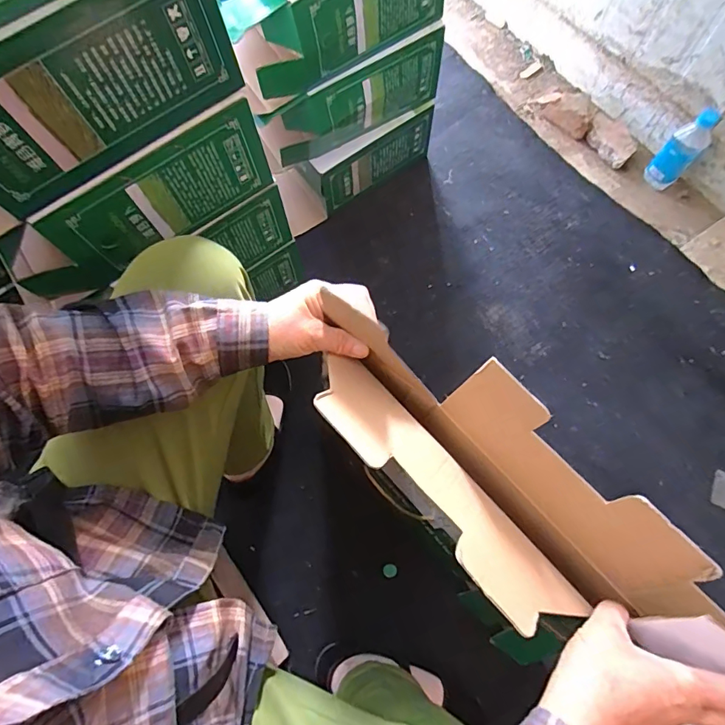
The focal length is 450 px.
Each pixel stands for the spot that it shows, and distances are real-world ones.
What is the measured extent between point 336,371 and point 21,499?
282mm

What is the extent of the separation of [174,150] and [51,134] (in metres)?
0.115

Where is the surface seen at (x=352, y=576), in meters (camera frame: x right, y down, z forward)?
(-0.016, 0.345, 0.729)

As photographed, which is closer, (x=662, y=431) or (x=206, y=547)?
(x=206, y=547)

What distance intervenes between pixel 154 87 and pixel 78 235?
0.176 meters

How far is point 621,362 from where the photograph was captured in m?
0.826

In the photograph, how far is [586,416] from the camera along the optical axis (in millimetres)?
807

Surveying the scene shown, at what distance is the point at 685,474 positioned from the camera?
77.3 centimetres

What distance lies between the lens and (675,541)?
12.43 inches

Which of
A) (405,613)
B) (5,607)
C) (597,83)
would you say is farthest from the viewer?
(597,83)

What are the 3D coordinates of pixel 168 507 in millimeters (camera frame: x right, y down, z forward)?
(-185, 138, 431)

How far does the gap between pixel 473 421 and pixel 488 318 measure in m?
0.526

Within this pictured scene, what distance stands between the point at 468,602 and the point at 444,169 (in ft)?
2.797

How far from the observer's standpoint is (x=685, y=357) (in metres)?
0.810

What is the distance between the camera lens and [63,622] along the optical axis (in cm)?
24.2

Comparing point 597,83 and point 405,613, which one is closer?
point 405,613

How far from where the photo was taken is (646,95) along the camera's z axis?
3.108 ft

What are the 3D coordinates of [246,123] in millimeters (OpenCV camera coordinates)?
(-134, -275, 518)

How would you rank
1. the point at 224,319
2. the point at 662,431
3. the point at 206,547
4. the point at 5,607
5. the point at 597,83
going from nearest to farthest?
the point at 5,607 → the point at 224,319 → the point at 206,547 → the point at 662,431 → the point at 597,83

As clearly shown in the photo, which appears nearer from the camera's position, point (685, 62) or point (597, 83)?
point (685, 62)

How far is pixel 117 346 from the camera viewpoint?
35.4 centimetres

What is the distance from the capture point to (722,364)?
0.793m

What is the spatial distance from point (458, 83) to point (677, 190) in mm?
548
